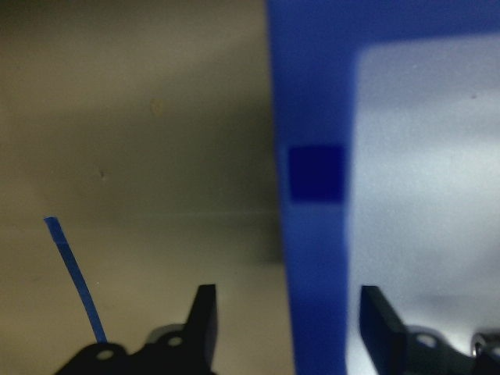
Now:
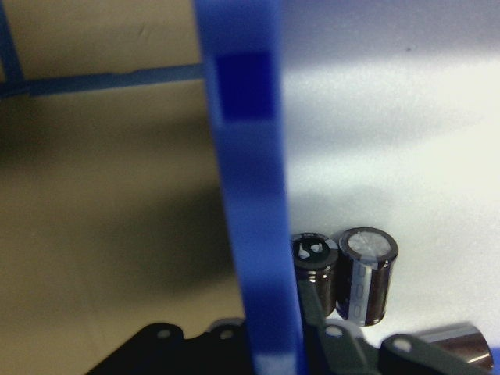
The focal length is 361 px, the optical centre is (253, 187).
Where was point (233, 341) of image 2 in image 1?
on the gripper
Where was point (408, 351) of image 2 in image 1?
on the gripper
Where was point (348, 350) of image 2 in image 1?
on the gripper
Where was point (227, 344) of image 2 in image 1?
on the gripper
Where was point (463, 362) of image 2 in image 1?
on the gripper
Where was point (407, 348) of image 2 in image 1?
on the gripper
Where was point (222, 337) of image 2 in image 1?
on the gripper
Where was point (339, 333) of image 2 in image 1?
on the gripper
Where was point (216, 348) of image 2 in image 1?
on the gripper
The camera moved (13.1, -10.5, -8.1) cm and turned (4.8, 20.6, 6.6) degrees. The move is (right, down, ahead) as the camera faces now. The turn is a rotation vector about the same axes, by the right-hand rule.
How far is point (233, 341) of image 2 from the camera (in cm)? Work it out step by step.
In image 1: it moves with the camera, so can't triangulate
Estimated depth ≈ 11.0 cm
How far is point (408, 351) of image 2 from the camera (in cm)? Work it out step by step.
In image 1: it moves with the camera, so can't triangulate
Estimated depth ≈ 10.1 cm
